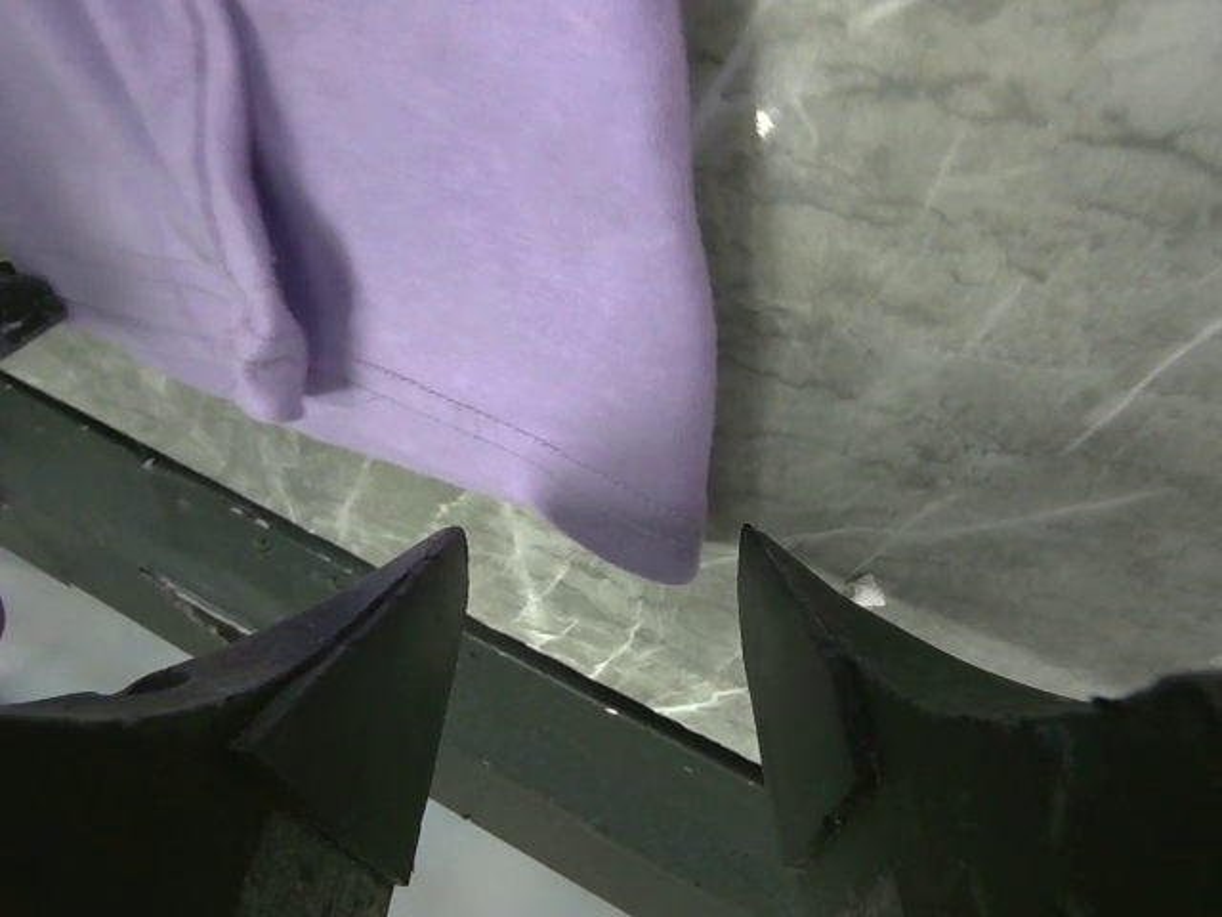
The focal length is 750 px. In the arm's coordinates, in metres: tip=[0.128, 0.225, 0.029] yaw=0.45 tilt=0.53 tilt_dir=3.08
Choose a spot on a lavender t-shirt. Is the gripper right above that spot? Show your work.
Lavender t-shirt: at (396, 224)
Going straight down, the gripper lands at: (619, 523)
Gap right in the picture: about -0.048 m
Gap up in the picture: about 0.055 m
Picture right, in the arm's axes = (cos(yaw), sin(yaw)) = (cos(0.45), sin(0.45)) = (0.900, 0.435)
Picture up, in the arm's axes = (-sin(yaw), cos(yaw)) = (-0.435, 0.900)
Move = gap right * picture right + gap up * picture up = -0.048 * (0.900, 0.435) + 0.055 * (-0.435, 0.900) = (-0.067, 0.029) m
Target = tip + move = (0.128, 0.225) + (-0.067, 0.029) = (0.061, 0.254) m
Length of the move = sqrt((-0.067)^2 + 0.029^2) = 0.073 m
Lined up (within 0.02 m)? 0.073 >= 0.02, so no
